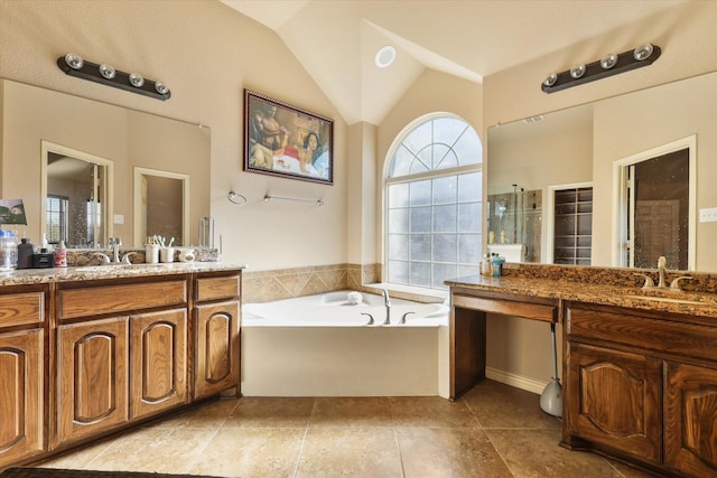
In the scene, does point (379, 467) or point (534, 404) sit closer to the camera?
point (379, 467)

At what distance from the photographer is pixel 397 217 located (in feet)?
12.4

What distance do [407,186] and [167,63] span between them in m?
2.34

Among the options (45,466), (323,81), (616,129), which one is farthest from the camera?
(323,81)

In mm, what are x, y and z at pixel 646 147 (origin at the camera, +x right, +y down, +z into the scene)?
(1648, -525, 1987)

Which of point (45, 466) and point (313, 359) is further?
point (313, 359)

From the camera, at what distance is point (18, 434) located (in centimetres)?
157

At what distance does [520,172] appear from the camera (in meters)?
2.50

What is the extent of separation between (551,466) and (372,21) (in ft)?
10.2

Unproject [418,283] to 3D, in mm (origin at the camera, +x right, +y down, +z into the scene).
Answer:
(616, 461, 3576)

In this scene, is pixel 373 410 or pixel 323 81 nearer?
pixel 373 410

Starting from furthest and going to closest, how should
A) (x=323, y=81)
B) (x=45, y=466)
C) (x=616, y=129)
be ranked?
(x=323, y=81)
(x=616, y=129)
(x=45, y=466)

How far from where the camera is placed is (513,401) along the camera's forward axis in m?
2.36

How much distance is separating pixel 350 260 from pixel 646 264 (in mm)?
2528

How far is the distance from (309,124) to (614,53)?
7.91 ft

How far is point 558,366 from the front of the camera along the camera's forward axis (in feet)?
7.61

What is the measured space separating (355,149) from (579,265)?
2388 mm

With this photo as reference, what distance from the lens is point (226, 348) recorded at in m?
2.30

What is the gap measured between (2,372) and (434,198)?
3.18 metres

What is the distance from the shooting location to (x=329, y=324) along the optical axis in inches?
95.4

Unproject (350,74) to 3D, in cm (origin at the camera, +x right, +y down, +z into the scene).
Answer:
(-8, -156, 329)

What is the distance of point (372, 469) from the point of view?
5.49ft

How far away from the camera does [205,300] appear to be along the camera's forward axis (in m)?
2.21
